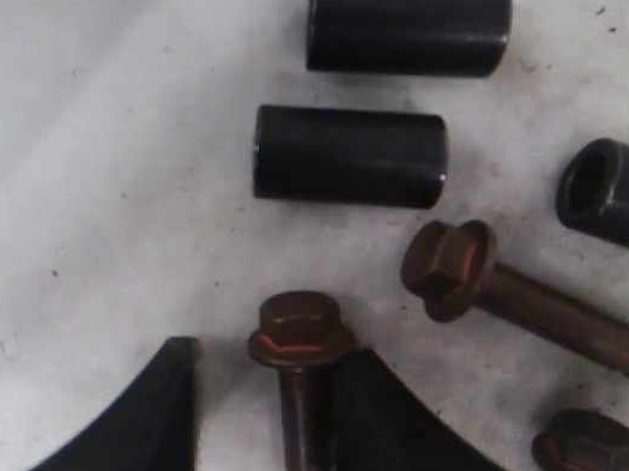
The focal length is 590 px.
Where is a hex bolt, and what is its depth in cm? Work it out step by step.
Location: (451, 267)
Opposite edges: (406, 255), (607, 315)
Size in pixels = sqrt((607 - 406)^2 + (315 - 255)^2) = 210 px
True size: about 4.0 cm
Distance = focal length * true size / size in pixels = 590 * 4.0 / 210 = 11.2 cm
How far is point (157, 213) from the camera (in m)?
0.123
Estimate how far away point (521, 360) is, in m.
0.125
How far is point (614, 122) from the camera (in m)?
0.118
